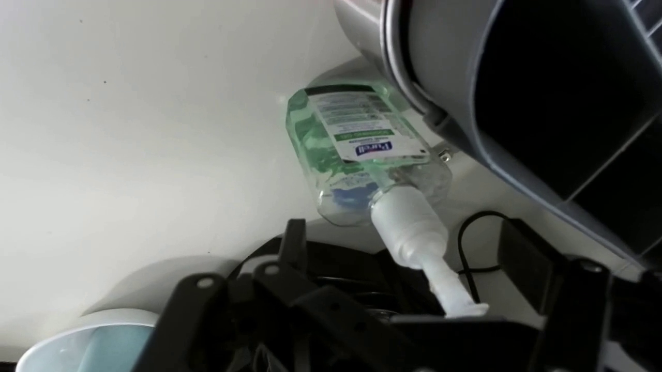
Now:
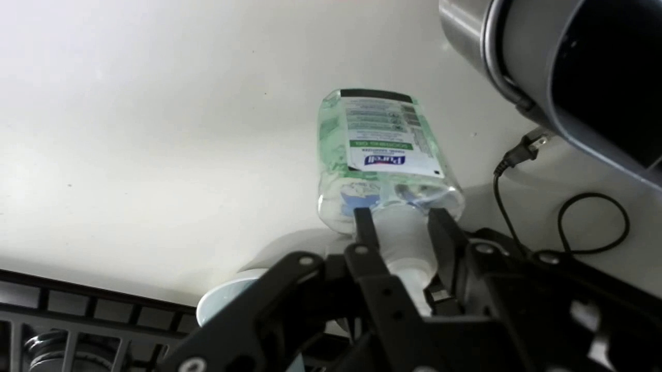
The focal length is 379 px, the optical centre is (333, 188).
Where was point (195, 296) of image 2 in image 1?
[16, 349]
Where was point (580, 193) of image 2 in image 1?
[479, 211]
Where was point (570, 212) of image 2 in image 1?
[468, 230]
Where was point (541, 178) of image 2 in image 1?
[443, 197]
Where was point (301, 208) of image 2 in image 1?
[168, 234]
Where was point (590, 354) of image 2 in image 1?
on the gripper
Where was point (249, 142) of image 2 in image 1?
[84, 149]
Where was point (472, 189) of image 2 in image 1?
hidden
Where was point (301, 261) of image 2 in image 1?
on the gripper
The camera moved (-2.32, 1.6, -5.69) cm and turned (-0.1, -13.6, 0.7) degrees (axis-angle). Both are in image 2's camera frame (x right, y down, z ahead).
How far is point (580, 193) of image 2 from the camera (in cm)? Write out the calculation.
Same point in image 1: (479, 211)
Lens distortion: small
Corrected for the turn = (479, 211) rotated by (0.1, 13.6, -0.7) degrees = (595, 211)
Parallax in y = 211 − 193 = 18 px
Pixels from centre = 211 − 188 = 23 px
Depth = (focal length × move down − pixels from centre × move ahead) ÷ parallax = (379 × 1.6 − 23 × (-5.69)) ÷ 18 = (606.4 − (-130.87)) ÷ 18 = 737.27 ÷ 18 = 41.0 cm
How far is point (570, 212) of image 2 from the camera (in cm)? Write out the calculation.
Same point in image 1: (468, 230)
Lens distortion: small
Corrected for the turn = (468, 230) rotated by (0.1, 13.6, -0.7) degrees = (582, 232)
Parallax in y = 232 − 212 = 20 px
Pixels from centre = 232 − 188 = 44 px
Depth = (focal length × move down − pixels from centre × move ahead) ÷ parallax = (379 × 1.6 − 44 × (-5.69)) ÷ 20 = (606.4 − (-250.36)) ÷ 20 = 856.76 ÷ 20 = 42.8 cm
